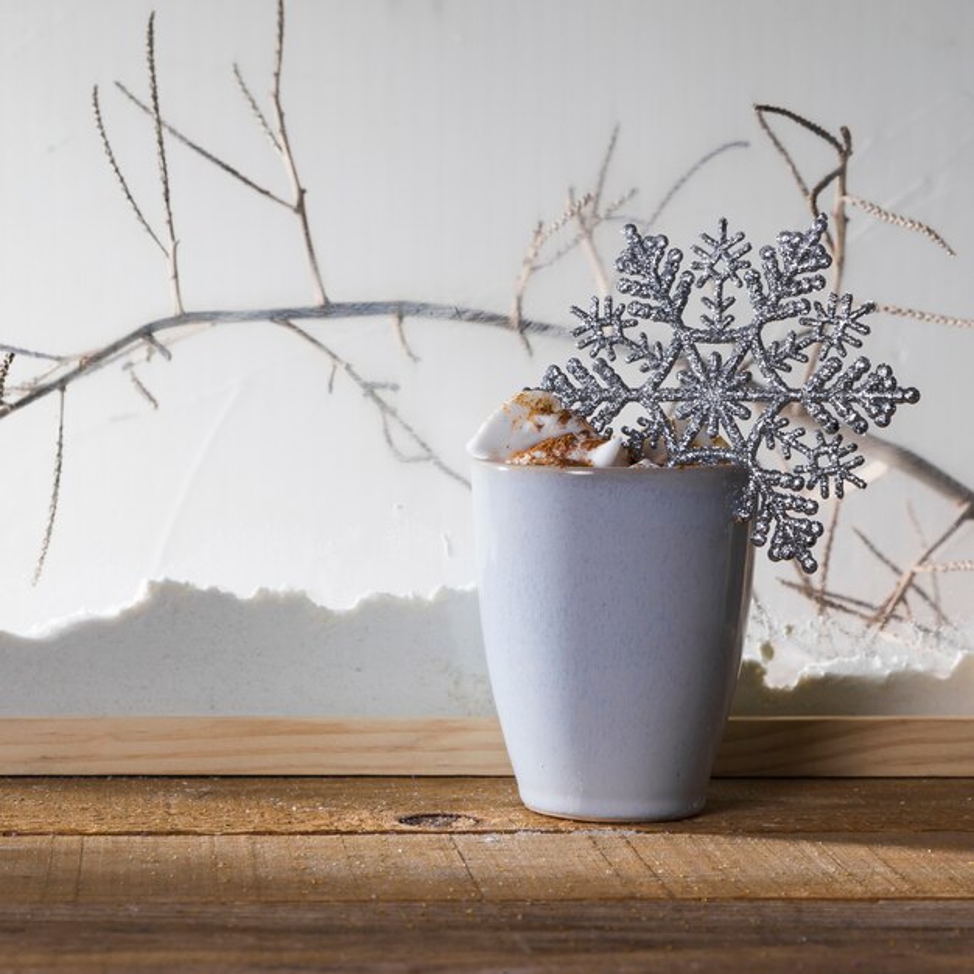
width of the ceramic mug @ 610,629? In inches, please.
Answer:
about 3.1 in
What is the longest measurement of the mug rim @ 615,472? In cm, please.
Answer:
about 8.2 cm
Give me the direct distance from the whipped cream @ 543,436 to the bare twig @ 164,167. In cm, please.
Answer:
about 16.1 cm
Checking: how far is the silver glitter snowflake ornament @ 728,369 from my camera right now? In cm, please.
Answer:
about 78.8 cm
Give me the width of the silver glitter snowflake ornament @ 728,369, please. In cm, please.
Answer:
about 9.1 cm
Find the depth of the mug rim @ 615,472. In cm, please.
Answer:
about 77.4 cm
